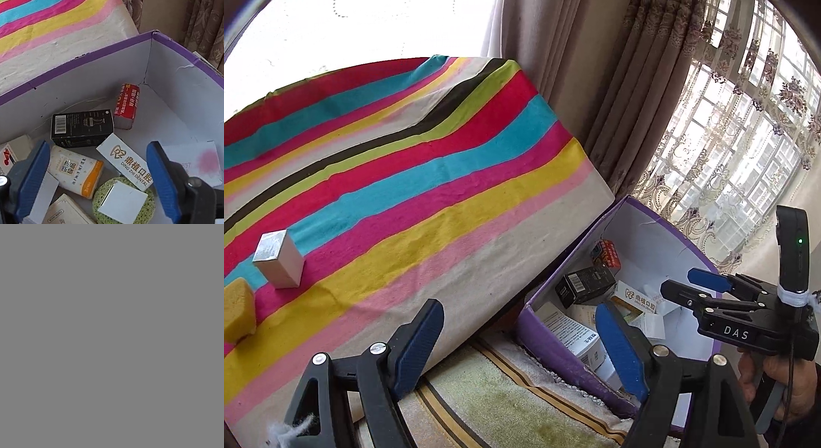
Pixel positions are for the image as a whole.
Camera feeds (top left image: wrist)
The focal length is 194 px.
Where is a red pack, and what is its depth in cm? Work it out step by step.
Position in the image: (127, 106)
Edge pixels: (121, 129), (131, 84)
Apparent span = √((131 − 121)² + (129 − 84)²) = 46 px
Actual span ≈ 6.7 cm
Distance from the camera = focal length × actual span ÷ apparent span = 194 × 6.7 ÷ 46 = 28.3 cm
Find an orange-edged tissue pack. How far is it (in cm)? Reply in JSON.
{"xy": [77, 172], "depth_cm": 22.5}
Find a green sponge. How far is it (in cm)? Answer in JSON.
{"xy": [143, 220], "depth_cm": 19.4}
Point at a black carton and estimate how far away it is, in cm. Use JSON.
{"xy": [82, 128], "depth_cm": 25.1}
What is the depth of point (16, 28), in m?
0.29
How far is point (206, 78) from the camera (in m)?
0.22
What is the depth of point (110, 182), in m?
0.23
